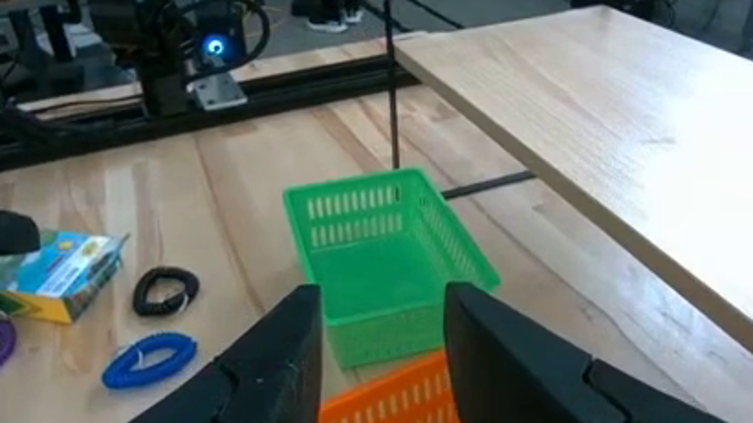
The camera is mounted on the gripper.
Operator: In which direction and by how much should the end effector translate sideways to align with the yellow Crayola pack at x=41, y=284?
Robot: Left: 22.5 cm.
Operator: Estimate the camera's range to the yellow Crayola pack at x=41, y=284.
Robot: Approx. 42.9 cm.
